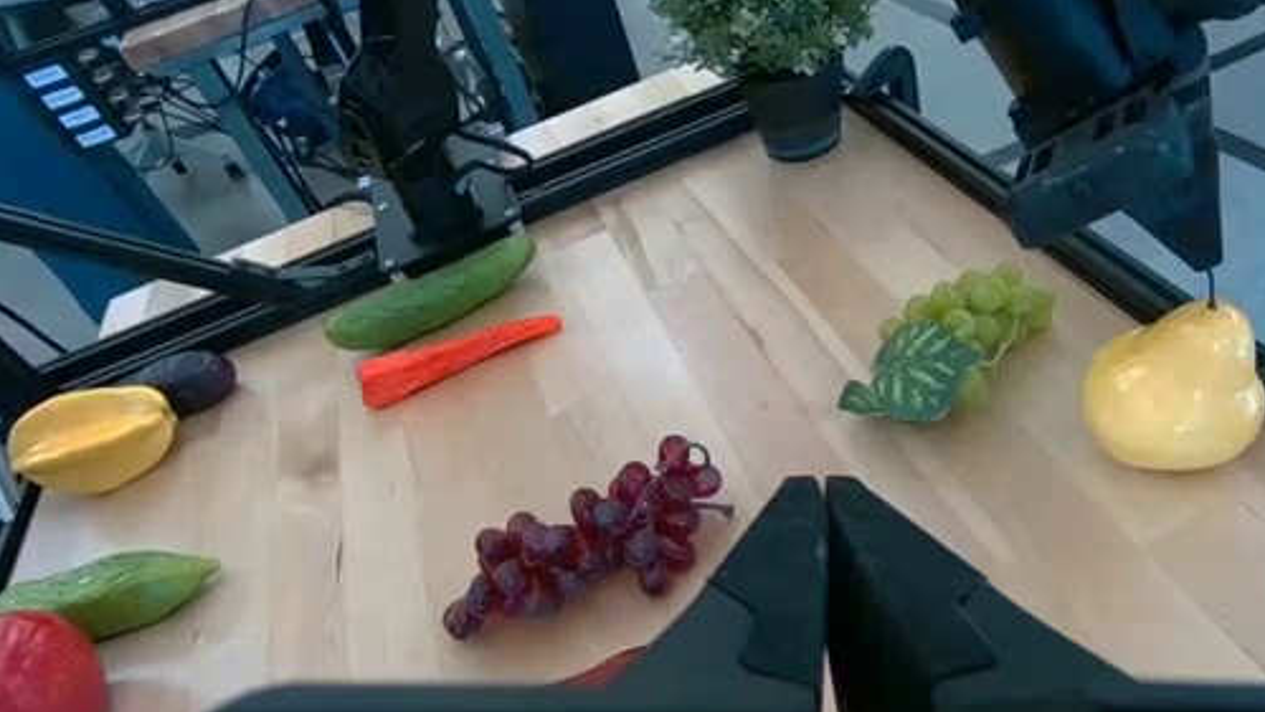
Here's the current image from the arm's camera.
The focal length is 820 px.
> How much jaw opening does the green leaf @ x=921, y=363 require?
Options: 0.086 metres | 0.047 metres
0.047 metres
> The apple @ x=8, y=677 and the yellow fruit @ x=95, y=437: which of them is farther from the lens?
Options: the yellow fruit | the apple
the yellow fruit
